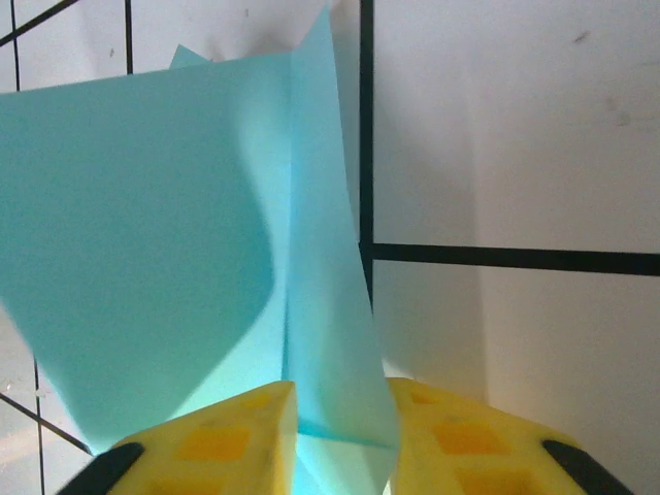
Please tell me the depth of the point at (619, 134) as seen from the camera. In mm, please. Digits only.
71

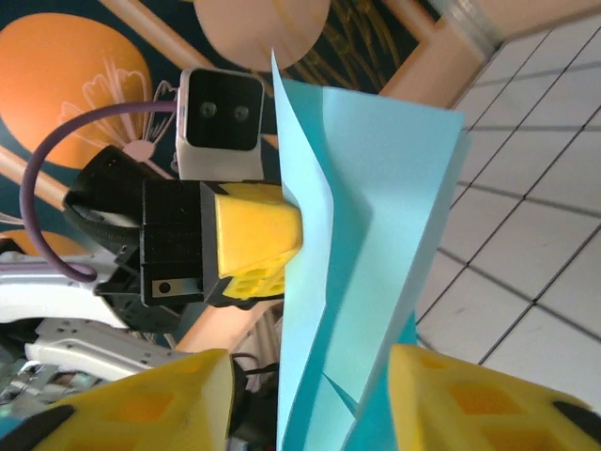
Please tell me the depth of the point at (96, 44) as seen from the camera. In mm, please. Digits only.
634

